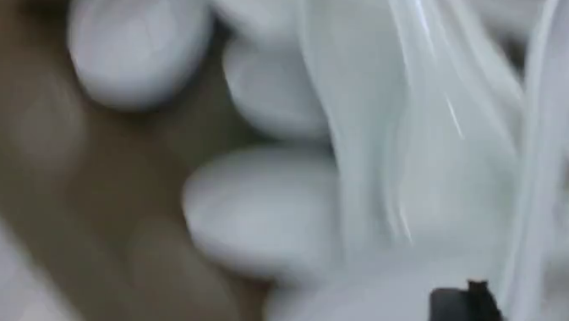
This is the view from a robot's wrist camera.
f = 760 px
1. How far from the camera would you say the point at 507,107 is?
About 220 mm.
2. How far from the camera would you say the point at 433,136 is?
About 225 mm.
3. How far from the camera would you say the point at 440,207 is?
About 220 mm.
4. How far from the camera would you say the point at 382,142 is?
About 235 mm.
